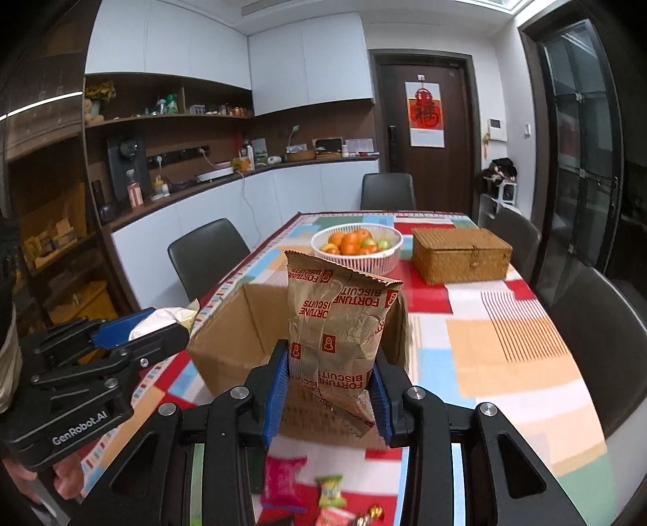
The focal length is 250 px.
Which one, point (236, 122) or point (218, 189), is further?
point (236, 122)

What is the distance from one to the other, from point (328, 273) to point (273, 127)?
2489mm

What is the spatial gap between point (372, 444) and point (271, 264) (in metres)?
0.62

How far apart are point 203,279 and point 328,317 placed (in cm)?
92.4

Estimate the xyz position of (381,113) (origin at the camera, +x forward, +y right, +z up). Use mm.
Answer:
(1890, 500, 1514)

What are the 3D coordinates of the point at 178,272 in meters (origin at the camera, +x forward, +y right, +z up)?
(0.808, -0.553, 0.026)

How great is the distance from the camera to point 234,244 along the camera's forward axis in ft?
3.45

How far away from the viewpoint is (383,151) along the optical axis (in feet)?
6.59

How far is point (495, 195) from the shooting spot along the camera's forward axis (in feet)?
5.66

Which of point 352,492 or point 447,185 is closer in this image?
point 352,492

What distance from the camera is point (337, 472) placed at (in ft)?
0.78

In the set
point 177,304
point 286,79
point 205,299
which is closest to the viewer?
point 205,299

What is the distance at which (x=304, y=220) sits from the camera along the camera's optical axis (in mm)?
1164

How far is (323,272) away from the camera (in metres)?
0.12

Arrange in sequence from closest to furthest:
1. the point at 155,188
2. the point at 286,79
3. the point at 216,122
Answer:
the point at 155,188, the point at 286,79, the point at 216,122

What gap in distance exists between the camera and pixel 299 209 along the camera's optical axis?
2.15 metres

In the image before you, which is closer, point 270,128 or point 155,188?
point 155,188

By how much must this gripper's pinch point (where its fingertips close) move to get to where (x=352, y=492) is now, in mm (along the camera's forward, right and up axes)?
(82, 28, -212)

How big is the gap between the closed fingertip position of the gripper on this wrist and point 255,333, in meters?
0.30

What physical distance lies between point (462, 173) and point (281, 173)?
1.75m

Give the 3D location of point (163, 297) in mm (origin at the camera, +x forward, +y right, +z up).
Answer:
(992, -774, -87)

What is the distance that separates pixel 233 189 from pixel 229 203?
0.343 feet

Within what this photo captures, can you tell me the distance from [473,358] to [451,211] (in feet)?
7.65

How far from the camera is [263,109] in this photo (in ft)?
5.67

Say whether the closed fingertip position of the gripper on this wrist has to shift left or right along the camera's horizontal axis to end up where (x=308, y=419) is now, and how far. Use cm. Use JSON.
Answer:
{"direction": "left", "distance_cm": 2.1}

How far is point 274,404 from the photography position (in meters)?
0.08

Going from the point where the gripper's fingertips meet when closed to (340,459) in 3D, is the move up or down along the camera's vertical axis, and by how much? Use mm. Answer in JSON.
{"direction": "down", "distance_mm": 189}
